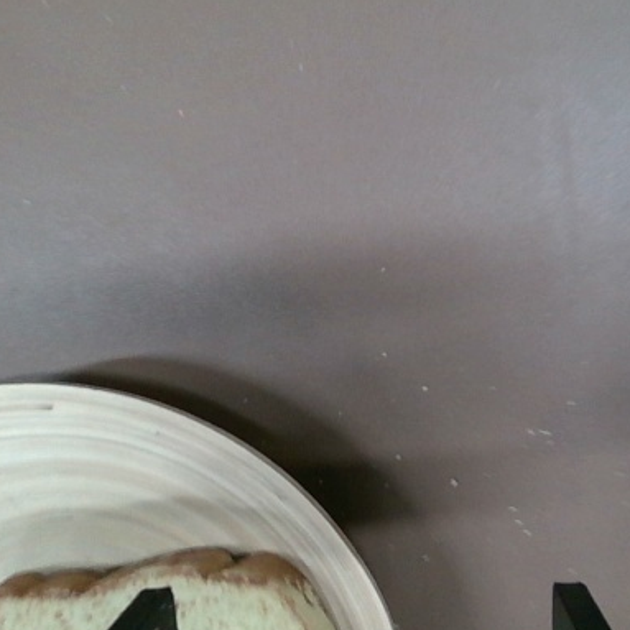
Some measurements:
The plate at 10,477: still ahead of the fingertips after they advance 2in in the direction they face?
Yes.

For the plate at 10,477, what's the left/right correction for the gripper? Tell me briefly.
I'd say 5.8in left.

